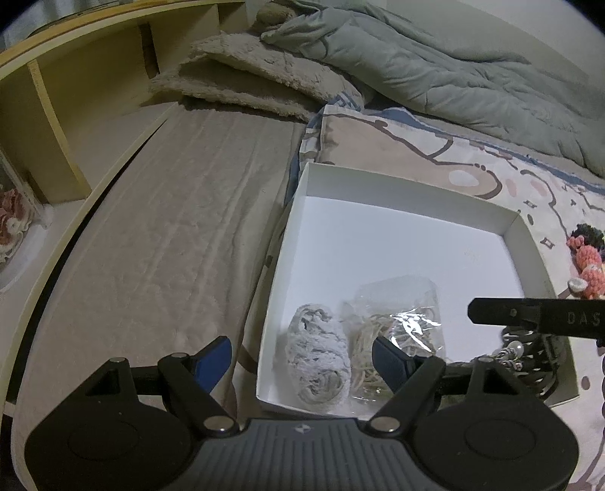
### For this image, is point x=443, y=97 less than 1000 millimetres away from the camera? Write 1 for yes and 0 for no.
1

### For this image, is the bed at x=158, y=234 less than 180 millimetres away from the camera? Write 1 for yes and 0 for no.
0

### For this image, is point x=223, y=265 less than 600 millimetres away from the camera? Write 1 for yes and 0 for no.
1

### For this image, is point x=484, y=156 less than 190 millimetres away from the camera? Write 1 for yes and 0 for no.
0

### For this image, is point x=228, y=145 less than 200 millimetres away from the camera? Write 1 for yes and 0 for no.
0

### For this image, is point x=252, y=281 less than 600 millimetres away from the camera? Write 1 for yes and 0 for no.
1

